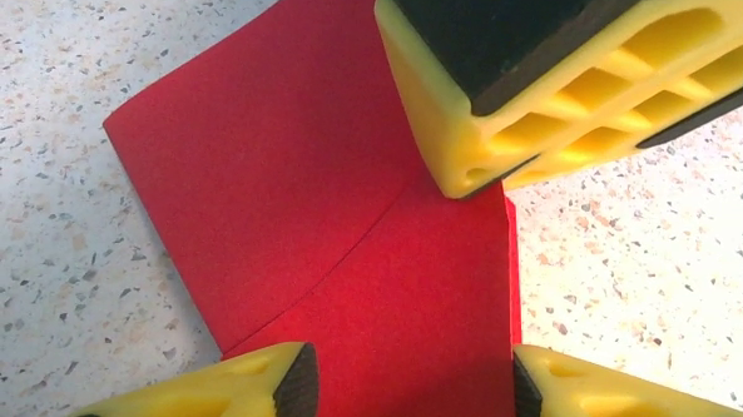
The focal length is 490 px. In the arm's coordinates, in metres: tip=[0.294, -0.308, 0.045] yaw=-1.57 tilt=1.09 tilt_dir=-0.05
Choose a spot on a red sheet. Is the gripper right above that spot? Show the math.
Red sheet: at (305, 223)
Going straight down, the gripper lands at: (400, 389)
Error right in the picture ≈ -0.027 m
Error up in the picture ≈ 0.045 m
Picture right, in the arm's axes = (cos(yaw), sin(yaw)) = (cos(-1.57), sin(-1.57)) = (0.001, -1.000)
Picture up, in the arm's axes = (-sin(yaw), cos(yaw)) = (1.000, 0.001)
Move = error right × picture right + error up × picture up = -0.027 × (0.001, -1.000) + 0.045 × (1.000, 0.001) = (0.045, 0.027) m
New position = tip + move = (0.294, -0.308) + (0.045, 0.027) = (0.339, -0.281) m
Length of the move = √(0.045² + 0.027²) = 0.052 m
Lined up (within 0.02 m)? 0.052 ≥ 0.02, so no
